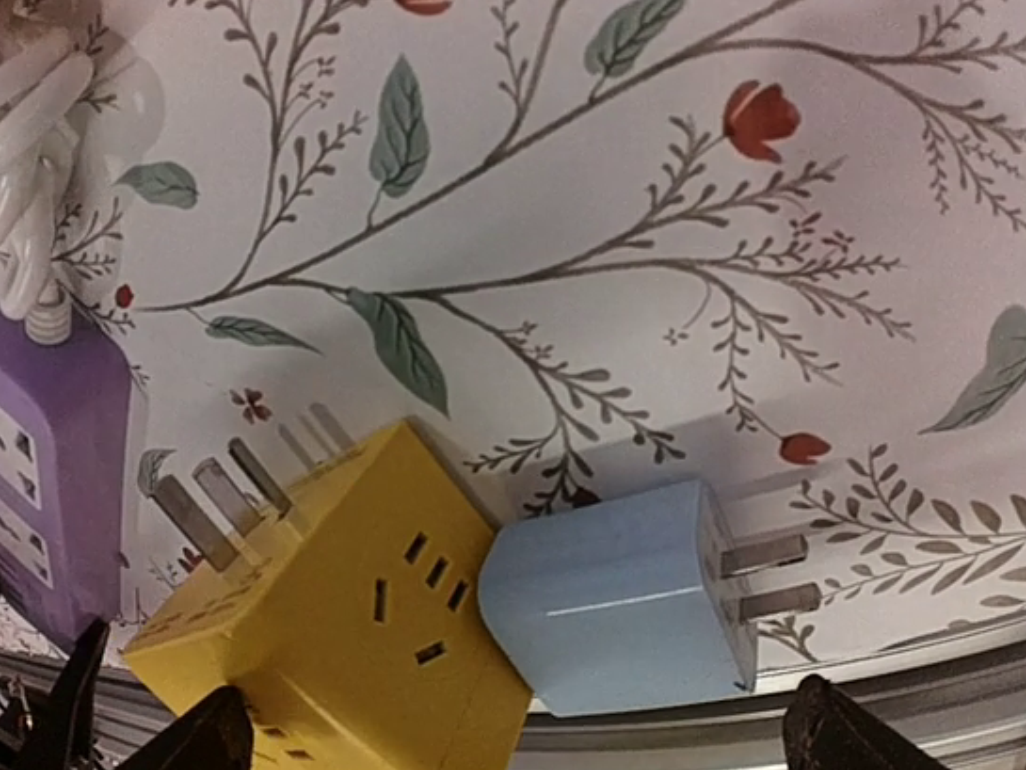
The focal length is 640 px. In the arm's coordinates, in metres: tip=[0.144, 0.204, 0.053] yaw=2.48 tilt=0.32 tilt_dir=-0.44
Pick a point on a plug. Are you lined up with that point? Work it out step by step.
Plug: at (618, 605)
Spot straight below the gripper: (549, 644)
Error right in the picture ≈ 0.011 m
Error up in the picture ≈ 0.014 m
Picture right, in the arm's axes = (cos(yaw), sin(yaw)) = (cos(2.48), sin(2.48)) = (-0.789, 0.614)
Picture up, in the arm's axes = (-sin(yaw), cos(yaw)) = (-0.614, -0.789)
Move = error right × picture right + error up × picture up = 0.011 × (-0.789, 0.614) + 0.014 × (-0.614, -0.789) = (-0.017, -0.004) m
New position = tip + move = (0.144, 0.204) + (-0.017, -0.004) = (0.127, 0.200) m
Length of the move = √((-0.017)² + (-0.004)²) = 0.017 m
Lined up (within 0.02 m)? 0.017 < 0.02, so yes
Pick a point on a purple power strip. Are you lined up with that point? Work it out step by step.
Purple power strip: at (46, 407)
Spot straight below the gripper: (549, 644)
Error right in the picture ≈ -0.125 m
Error up in the picture ≈ 0.029 m
Picture right, in the arm's axes = (cos(yaw), sin(yaw)) = (cos(2.48), sin(2.48)) = (-0.789, 0.614)
Picture up, in the arm's axes = (-sin(yaw), cos(yaw)) = (-0.614, -0.789)
Move = error right × picture right + error up × picture up = -0.125 × (-0.789, 0.614) + 0.029 × (-0.614, -0.789) = (0.081, -0.100) m
New position = tip + move = (0.144, 0.204) + (0.081, -0.100) = (0.225, 0.104) m
Length of the move = √(0.081² + (-0.100)²) = 0.129 m
Lined up (within 0.02 m)? 0.129 ≥ 0.02, so no
